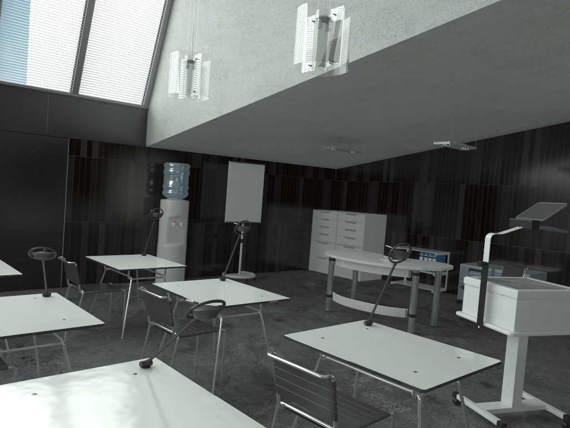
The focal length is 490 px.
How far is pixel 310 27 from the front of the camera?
3053 millimetres

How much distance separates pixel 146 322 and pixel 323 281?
12.5 ft

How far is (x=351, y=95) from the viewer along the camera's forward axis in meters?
5.16

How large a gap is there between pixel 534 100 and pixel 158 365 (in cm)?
519

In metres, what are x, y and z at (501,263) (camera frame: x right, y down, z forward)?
(3.18, 0.73, 7.26)

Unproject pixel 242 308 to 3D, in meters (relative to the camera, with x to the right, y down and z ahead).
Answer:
(-0.52, 1.16, 6.05)

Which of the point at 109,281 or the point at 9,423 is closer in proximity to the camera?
the point at 9,423

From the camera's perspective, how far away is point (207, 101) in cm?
595

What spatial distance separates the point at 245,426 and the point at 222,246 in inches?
259

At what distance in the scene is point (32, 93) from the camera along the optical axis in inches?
242

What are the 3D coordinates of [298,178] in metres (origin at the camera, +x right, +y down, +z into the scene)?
(0.25, -0.66, 9.16)

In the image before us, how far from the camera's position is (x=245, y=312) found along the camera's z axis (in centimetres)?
587

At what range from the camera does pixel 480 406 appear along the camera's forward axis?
3347mm

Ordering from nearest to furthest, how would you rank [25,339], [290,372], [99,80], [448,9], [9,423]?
[9,423], [290,372], [448,9], [25,339], [99,80]

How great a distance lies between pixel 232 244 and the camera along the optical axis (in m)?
8.30

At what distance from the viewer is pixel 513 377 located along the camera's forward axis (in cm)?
335

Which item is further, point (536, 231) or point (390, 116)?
point (536, 231)

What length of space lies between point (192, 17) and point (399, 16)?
3.36m

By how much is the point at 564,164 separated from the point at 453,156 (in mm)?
1650

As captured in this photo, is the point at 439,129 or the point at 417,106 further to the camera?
the point at 439,129

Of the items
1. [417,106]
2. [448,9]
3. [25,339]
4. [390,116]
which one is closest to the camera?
[448,9]

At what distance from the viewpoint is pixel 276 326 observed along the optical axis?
5319 mm

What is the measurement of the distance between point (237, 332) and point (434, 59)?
125 inches
